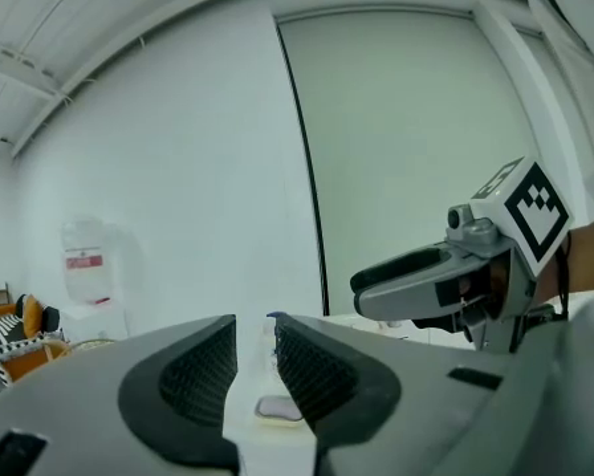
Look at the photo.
How far away does pixel <291, 73> sit from the point where this was shot (mm)? Roughly is fine. Spell it out. Answer: nine hundred thirty-one millimetres
quick q: pixel <304, 187> farther from cam than pixel <344, 202>? Answer: no
Estimate, in the real 3D scene, the distance from pixel <344, 202> to pixel <141, 59>. (Unit: mm) Roughly is fine. Spell it out. Answer: one thousand seven hundred seventy-six millimetres
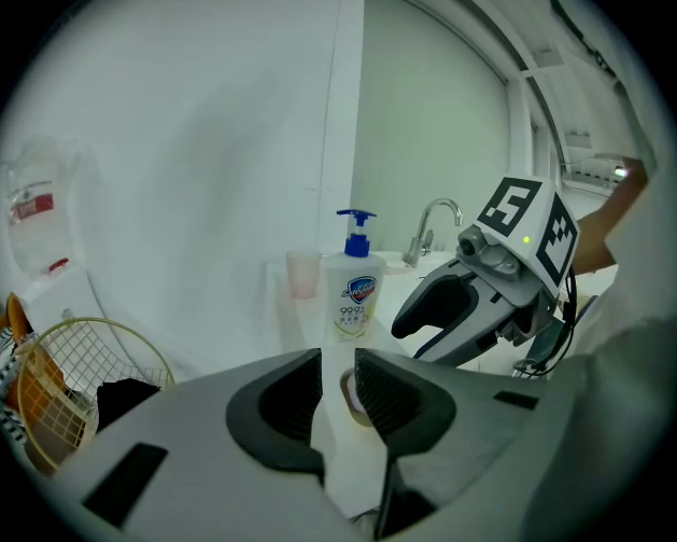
How far away does pixel <267, 212> sit from the point where this was shot (mm)? Roughly is fine. Spell it out. Answer: four hundred twenty-four millimetres
quick q: the pink cup near <301, 275> farther from cam than pixel <386, 128>? Answer: no
Estimate, in the real 3D scene, the distance from pixel <267, 212> to the white table near <301, 328>. (Unit: mm) Roughly is fine. Spell it out. Answer: three hundred thirty-four millimetres
